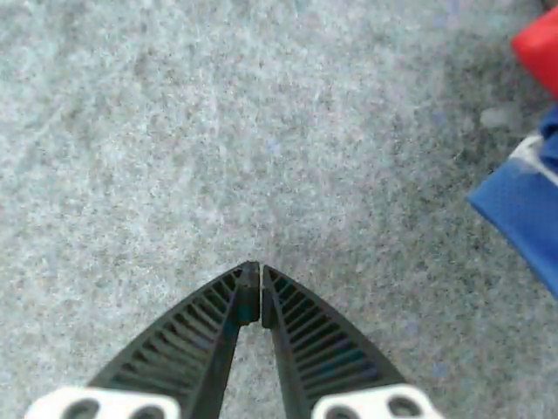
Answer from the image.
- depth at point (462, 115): 14.4 cm
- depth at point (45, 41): 14.5 cm
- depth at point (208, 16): 14.7 cm
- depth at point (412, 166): 14.2 cm
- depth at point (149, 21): 14.6 cm
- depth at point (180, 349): 8.9 cm
